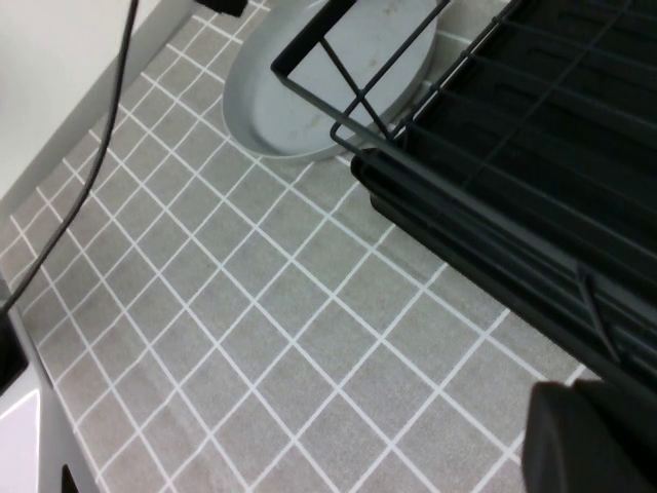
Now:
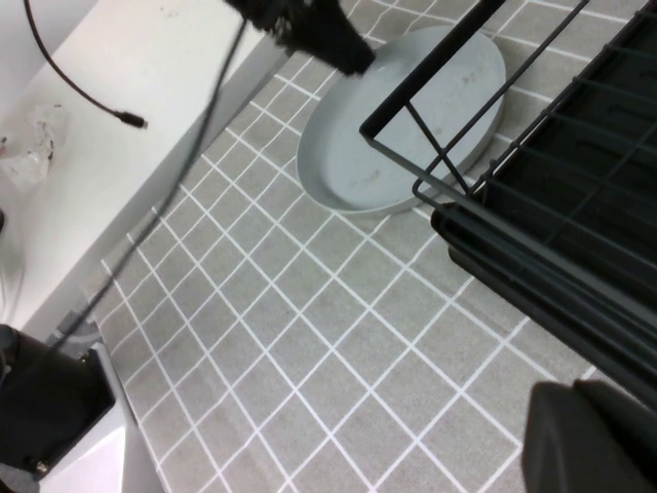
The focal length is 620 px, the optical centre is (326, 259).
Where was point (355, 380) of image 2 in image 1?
[277, 332]
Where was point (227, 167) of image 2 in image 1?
[143, 115]
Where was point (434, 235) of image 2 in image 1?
[356, 183]
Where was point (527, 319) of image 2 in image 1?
[445, 265]
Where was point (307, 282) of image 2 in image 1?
[228, 234]
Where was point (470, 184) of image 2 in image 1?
[390, 129]
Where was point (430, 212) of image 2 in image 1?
[350, 158]
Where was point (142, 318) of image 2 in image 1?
[54, 277]
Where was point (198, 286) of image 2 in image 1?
[114, 241]
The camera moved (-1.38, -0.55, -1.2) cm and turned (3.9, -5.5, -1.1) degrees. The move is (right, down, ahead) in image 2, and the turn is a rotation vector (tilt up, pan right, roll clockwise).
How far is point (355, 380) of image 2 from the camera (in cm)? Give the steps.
Match in image 1: (277, 332)
Lens distortion: small
Without the rotation = (277, 332) rotated by (-3.9, 5.5, 1.1) degrees = (335, 375)
Parallax in x = 335 - 355 = -20 px
Pixels from centre = 335 - 326 = 9 px
Depth = (focal length × move right - pixels from centre × move ahead) / parallax = (620 × (-1.38) - 9 × (-1.2)) / (-20) = (-855.6 - (-10.8)) / (-20) = -844.8 / (-20) = 42.2 cm
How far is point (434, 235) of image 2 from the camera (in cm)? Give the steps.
Match in image 1: (356, 183)
Lens distortion: small
Without the rotation = (356, 183) rotated by (-3.9, 5.5, 1.1) degrees = (417, 226)
Parallax in x = 417 - 434 = -17 px
Pixels from centre = 417 - 326 = 91 px
Depth = (focal length × move right - pixels from centre × move ahead) / parallax = (620 × (-1.38) - 91 × (-1.2)) / (-17) = (-855.6 - (-109.2)) / (-17) = -746.4 / (-17) = 43.9 cm
